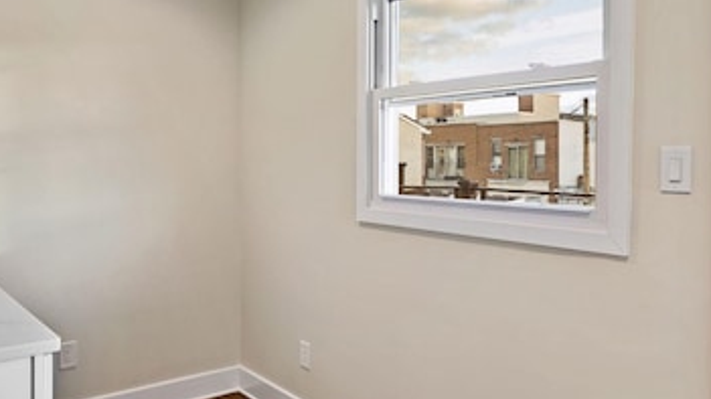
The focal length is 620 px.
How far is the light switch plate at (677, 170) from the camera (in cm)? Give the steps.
Opposite edges: (676, 145), (675, 194)
Actual size: about 12.7 cm
Size in pixels = sqrt((676 - 675)^2 + (194 - 145)^2) = 49 px
Distance = focal length * actual size / size in pixels = 620 * 12.7 / 49 = 160.7 cm
